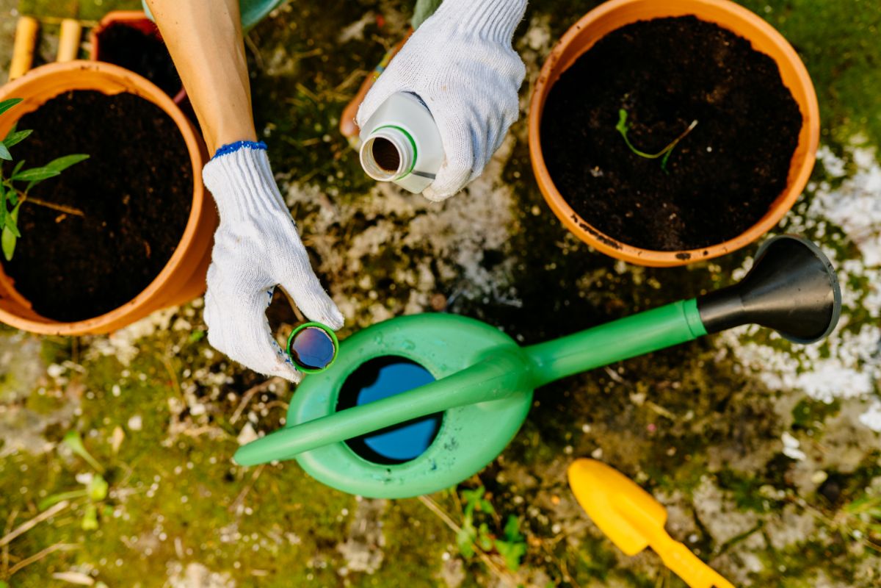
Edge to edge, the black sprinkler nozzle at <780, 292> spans three inches.
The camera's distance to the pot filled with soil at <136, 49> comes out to thirty inches.
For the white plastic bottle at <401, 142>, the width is three inches.
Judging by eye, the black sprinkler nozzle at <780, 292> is twenty-five inches from the camera.
